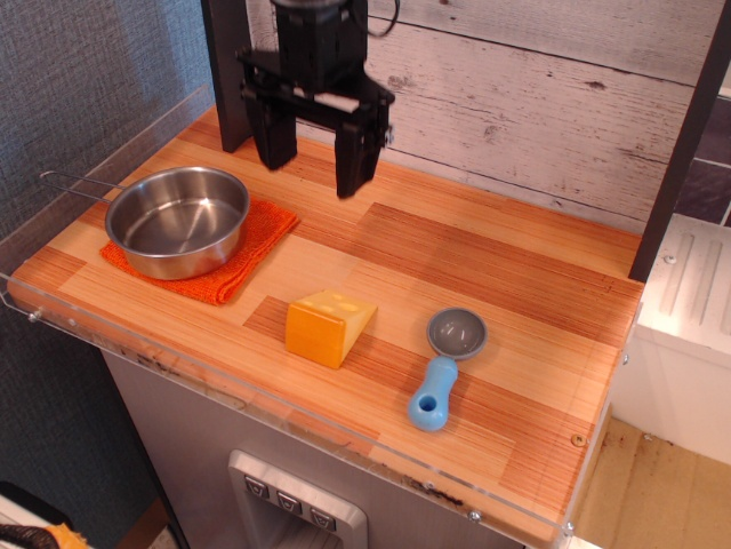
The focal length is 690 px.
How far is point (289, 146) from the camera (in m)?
0.434
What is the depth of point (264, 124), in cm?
40.4
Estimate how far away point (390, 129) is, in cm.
37.3
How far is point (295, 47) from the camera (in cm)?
36.1
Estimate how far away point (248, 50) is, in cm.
40.2
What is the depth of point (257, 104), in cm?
39.6
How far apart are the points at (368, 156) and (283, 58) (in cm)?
7.3
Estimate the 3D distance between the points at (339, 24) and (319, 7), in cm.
2.5
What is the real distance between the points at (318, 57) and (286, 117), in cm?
6.9
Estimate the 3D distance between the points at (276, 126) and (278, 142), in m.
0.011
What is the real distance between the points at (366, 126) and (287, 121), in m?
0.072
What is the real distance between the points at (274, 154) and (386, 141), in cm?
8.3
